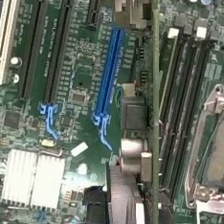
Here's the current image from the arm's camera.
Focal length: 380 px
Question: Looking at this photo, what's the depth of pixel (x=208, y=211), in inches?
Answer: 11.8 inches

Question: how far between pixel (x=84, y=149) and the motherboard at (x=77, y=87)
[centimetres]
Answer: 4.9 centimetres

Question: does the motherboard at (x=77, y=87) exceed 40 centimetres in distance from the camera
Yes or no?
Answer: no

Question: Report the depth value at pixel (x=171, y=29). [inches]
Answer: 10.6 inches

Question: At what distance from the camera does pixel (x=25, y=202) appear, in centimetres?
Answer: 29.7 centimetres

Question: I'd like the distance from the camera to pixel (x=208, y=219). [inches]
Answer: 12.4 inches

